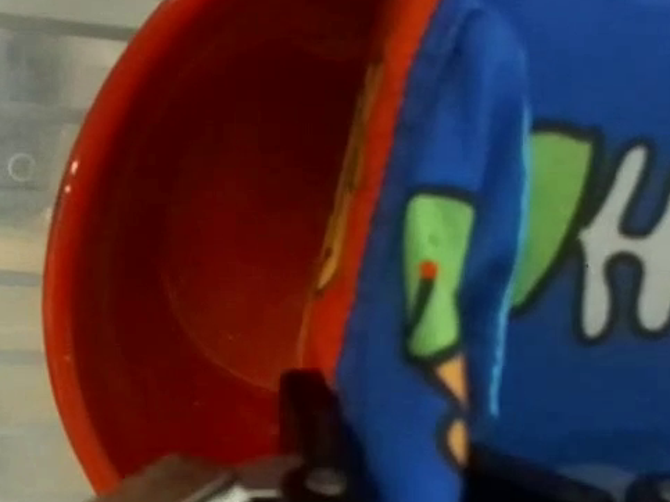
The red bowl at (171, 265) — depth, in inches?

It's 9.4 in away.

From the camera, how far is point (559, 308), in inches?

5.7 in from the camera.

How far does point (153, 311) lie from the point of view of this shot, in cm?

23.4 cm.

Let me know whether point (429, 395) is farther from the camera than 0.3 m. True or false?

false

